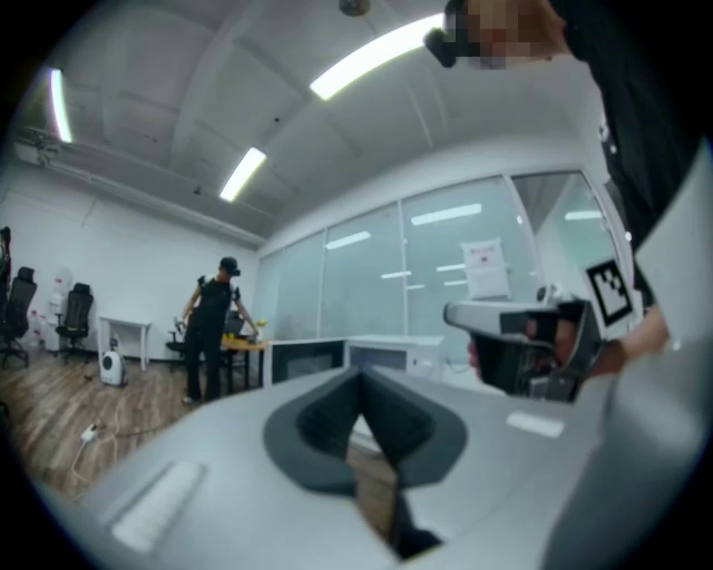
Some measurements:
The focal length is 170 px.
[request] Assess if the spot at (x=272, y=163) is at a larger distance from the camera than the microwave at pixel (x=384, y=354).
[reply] yes
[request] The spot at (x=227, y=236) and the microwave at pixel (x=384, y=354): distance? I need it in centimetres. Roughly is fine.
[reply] about 375 cm
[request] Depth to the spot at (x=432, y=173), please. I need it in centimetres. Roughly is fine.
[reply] about 150 cm
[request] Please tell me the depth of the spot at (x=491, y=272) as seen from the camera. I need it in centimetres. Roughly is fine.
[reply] about 108 cm
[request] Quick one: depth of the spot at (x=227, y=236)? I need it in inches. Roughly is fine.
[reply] about 113 in
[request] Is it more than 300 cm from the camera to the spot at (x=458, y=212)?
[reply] no
